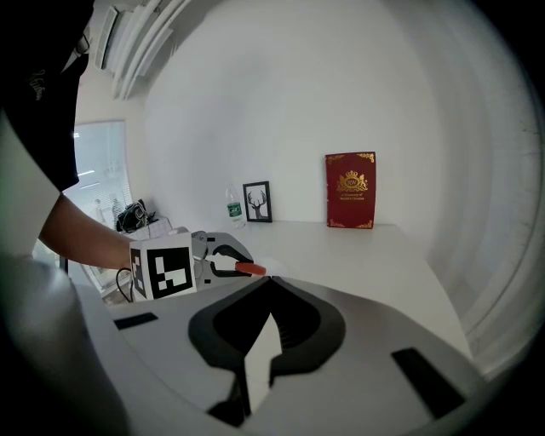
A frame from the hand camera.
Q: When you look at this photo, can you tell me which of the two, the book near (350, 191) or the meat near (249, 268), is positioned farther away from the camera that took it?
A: the book
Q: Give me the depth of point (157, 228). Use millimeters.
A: about 1197 mm
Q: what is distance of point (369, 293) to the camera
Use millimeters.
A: about 180 mm
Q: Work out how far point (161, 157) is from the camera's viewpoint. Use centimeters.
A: about 103.6 cm
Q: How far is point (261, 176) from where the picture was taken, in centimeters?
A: about 59.7 cm
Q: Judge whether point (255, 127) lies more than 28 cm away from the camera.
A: yes
